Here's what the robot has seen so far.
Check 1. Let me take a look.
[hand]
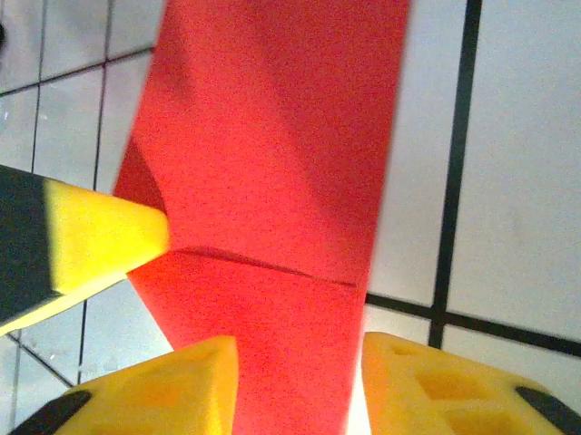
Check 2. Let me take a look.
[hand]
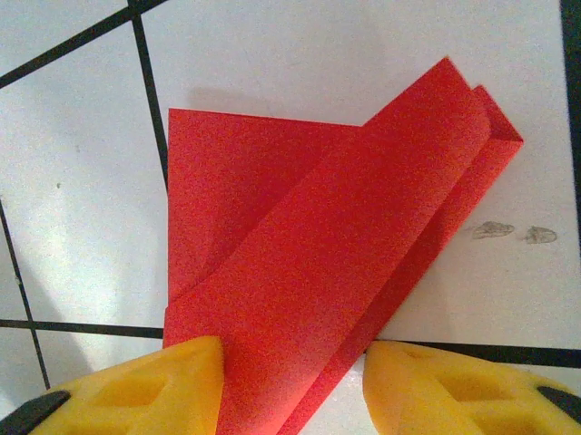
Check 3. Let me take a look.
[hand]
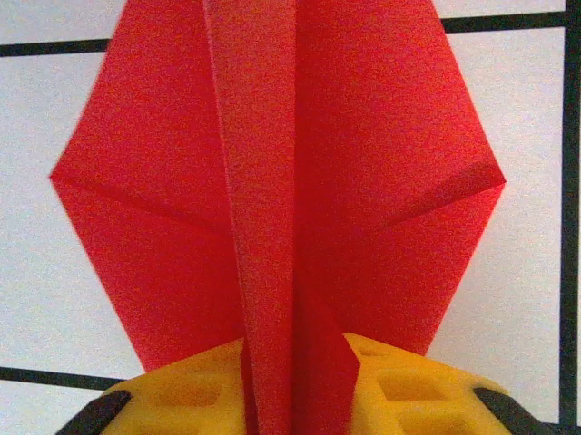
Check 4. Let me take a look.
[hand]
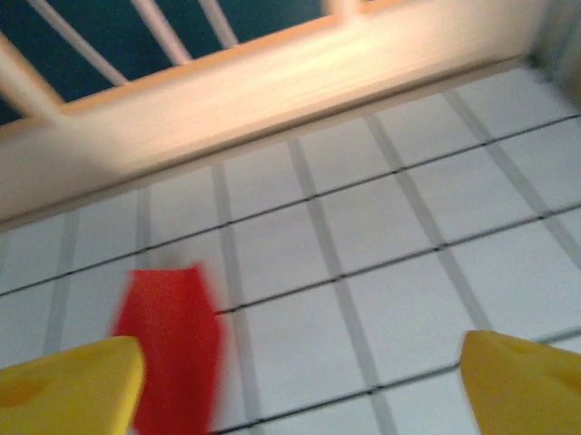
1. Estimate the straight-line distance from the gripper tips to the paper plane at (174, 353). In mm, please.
Roughly 263mm.
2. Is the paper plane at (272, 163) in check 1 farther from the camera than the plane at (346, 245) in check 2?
Yes.
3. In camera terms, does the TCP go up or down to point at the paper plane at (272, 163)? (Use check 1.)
Up.
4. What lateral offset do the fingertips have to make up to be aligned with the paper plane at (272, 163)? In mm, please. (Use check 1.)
Left: 9mm.
